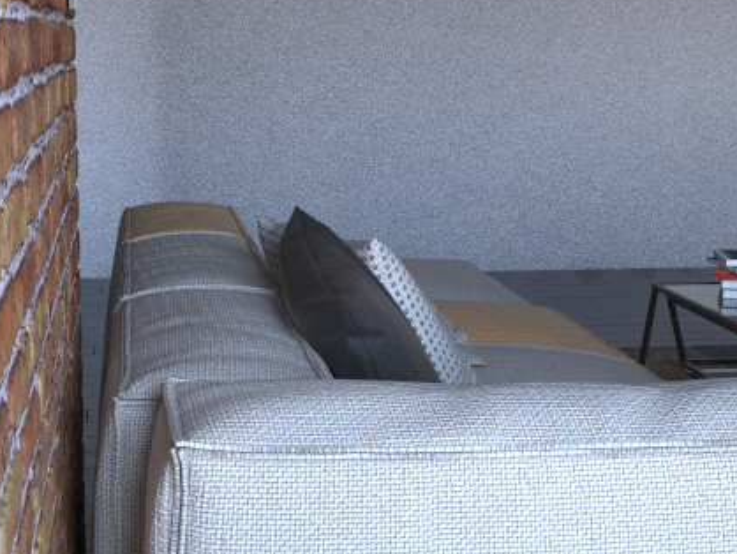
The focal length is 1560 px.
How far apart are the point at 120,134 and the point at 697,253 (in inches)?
103

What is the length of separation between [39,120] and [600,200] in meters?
5.58

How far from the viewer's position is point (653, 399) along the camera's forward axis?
1687mm

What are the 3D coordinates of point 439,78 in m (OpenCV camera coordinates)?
(0.31, -0.86, 6.74)

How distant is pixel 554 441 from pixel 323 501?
245 mm

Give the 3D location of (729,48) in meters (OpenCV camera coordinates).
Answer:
(1.58, -1.01, 6.91)

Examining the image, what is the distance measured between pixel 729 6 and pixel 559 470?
18.5ft

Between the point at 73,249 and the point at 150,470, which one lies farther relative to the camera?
the point at 73,249

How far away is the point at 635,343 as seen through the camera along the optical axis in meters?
5.33

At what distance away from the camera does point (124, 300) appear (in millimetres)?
2435

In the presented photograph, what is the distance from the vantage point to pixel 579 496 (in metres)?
1.57

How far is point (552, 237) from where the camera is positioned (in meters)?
6.92

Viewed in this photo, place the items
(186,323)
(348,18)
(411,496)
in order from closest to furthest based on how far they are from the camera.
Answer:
(411,496) < (186,323) < (348,18)

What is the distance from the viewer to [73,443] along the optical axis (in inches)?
86.0

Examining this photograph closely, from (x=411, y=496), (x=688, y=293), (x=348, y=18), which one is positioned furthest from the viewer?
(x=348, y=18)

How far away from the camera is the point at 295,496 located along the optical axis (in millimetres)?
1526

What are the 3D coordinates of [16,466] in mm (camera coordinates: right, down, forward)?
(-264, 142, 1171)

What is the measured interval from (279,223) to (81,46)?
155 inches

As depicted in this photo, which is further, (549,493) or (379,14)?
(379,14)

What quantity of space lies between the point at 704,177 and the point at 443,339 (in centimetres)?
470

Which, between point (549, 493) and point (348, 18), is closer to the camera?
point (549, 493)

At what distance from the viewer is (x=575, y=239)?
22.8ft

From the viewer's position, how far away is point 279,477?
1.53 metres
